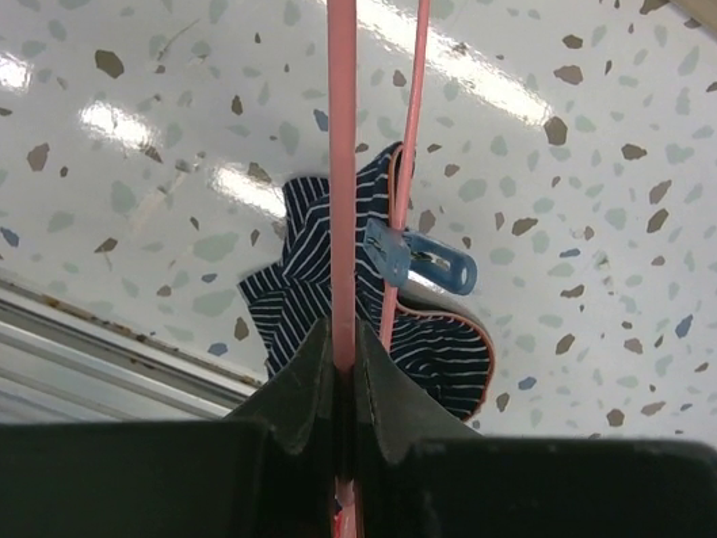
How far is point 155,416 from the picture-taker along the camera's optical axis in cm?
42.9

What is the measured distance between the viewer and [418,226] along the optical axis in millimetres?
391

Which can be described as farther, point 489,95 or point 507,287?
point 507,287

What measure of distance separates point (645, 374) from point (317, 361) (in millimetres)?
444

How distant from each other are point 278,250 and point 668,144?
11.55 inches

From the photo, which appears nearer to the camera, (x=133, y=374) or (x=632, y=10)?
(x=632, y=10)

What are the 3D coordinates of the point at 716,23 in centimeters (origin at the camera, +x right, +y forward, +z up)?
(23.1, 34.4, 15.8)

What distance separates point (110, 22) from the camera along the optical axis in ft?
1.060

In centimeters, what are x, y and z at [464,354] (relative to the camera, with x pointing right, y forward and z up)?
(8.2, 41.7, -6.6)

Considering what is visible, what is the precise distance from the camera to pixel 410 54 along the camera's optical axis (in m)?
0.347

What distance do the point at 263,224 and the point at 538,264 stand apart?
0.211 m

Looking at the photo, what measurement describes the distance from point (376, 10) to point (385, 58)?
1.17 inches

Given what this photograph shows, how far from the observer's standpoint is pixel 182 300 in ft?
1.298

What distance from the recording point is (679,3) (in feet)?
1.130

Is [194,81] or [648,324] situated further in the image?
[648,324]

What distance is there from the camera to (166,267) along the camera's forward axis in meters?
0.385

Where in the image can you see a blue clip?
(427, 260)

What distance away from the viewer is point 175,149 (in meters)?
0.355

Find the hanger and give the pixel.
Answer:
(340, 140)
